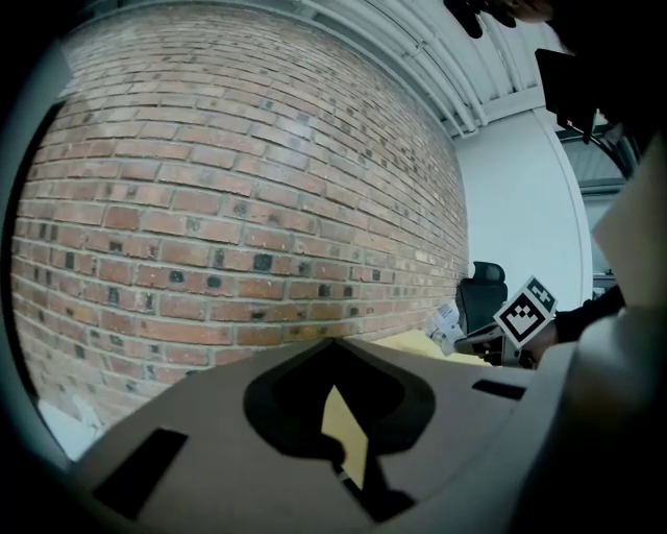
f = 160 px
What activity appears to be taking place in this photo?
Handling a gripper device, exact task unclear
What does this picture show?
A fisheye view from a gripper-mounted camera shows a large wall, a pale gripper part with black markings in the foreground, and a hand near a black-and-white square marker at the right.
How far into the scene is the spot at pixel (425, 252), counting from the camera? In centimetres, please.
Depth: 74.9 cm.
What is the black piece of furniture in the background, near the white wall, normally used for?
It is normally used for sitting on, such as at a desk.
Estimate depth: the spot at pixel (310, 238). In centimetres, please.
Somewhere near 41.6 cm.
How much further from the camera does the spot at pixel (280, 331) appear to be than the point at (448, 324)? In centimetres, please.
My estimate is 8.5 cm.
